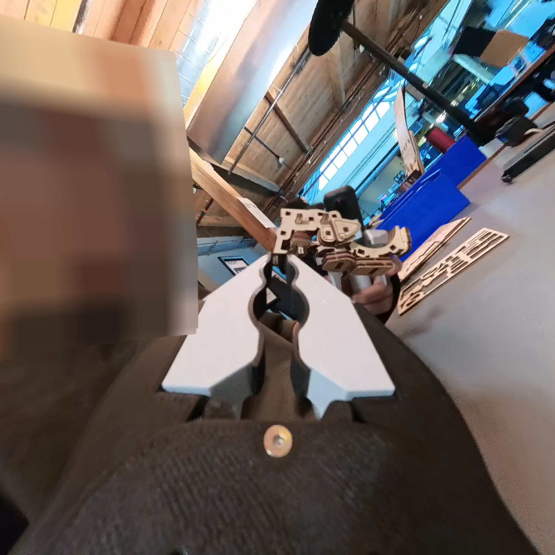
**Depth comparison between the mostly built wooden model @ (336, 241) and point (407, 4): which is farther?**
It would be point (407, 4).

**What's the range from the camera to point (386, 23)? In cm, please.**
Approximately 447.5 centimetres.

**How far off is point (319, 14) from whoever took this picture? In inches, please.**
Maybe 54.3 inches.

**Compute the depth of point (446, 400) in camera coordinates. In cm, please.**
The camera is 6.2 centimetres from point (446, 400).

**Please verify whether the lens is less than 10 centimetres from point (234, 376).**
Yes.

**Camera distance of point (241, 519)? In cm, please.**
Roughly 4.0 centimetres.

